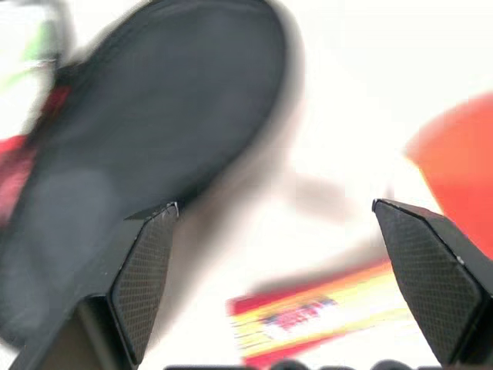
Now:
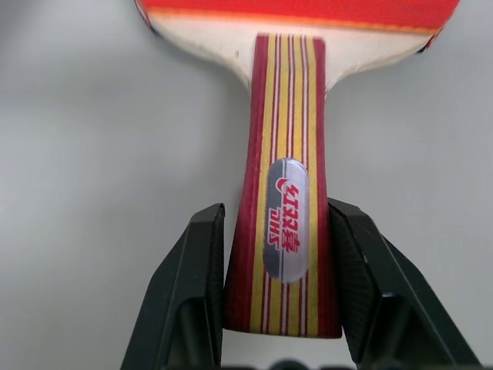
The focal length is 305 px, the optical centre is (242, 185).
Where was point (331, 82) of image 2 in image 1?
out of view
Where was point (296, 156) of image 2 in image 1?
out of view
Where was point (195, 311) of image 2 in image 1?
on the gripper
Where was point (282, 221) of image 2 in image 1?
moved
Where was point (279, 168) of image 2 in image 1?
out of view
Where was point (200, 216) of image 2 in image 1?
on the gripper
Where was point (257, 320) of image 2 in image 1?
out of view
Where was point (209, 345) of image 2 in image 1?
on the gripper
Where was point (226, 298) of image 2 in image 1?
on the gripper
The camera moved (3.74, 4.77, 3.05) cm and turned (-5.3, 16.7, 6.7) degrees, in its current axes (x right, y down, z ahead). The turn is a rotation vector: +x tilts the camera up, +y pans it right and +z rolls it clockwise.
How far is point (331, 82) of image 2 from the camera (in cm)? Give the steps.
In image 1: out of view, so can't triangulate
Estimated depth ≈ 10.6 cm
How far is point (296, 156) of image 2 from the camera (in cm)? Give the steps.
In image 1: out of view, so can't triangulate
Estimated depth ≈ 8.8 cm
